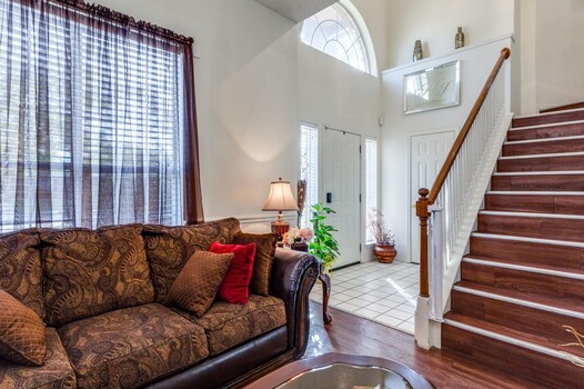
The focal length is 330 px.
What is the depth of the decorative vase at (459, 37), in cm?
471.5
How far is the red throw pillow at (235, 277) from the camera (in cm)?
210.4
